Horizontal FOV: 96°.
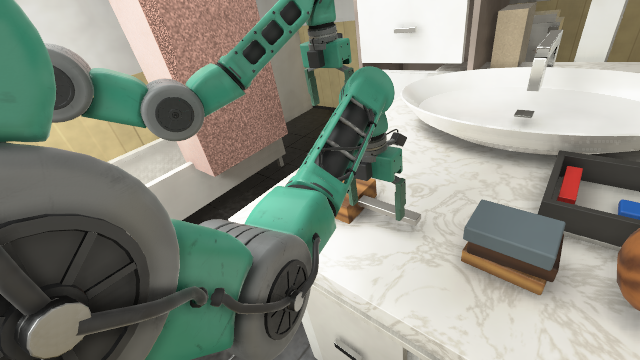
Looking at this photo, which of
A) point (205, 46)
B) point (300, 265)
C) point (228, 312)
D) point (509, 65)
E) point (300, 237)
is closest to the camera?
point (228, 312)

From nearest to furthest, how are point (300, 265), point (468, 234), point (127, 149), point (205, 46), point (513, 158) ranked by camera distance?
point (300, 265) < point (468, 234) < point (513, 158) < point (205, 46) < point (127, 149)

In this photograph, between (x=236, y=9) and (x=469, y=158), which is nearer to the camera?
(x=469, y=158)

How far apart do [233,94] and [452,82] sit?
3.485 feet

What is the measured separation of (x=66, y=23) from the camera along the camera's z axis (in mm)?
2094

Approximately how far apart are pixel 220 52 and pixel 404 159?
146.9 cm

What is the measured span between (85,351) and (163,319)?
1.21 inches

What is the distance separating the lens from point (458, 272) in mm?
587

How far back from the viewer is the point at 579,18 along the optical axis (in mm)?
2064

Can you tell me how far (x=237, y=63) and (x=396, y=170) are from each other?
0.359 m

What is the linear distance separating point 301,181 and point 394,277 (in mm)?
381

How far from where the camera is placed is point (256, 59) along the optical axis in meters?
0.565

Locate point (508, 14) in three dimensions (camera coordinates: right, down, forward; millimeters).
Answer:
(946, -830, 1456)

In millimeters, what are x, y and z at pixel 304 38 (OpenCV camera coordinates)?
(-198, -1811, 3714)

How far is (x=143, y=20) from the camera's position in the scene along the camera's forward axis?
5.033 feet

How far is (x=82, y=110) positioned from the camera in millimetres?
433

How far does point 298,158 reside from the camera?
9.941 ft

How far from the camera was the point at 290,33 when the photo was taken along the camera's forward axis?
56.5 cm

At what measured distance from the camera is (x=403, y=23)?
1.631 meters

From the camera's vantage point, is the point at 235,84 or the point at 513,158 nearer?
the point at 235,84

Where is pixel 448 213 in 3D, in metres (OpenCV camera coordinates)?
(0.324, 0.084, 0.731)

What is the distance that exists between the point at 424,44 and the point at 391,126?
73.0 centimetres

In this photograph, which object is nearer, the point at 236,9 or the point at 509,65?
the point at 509,65
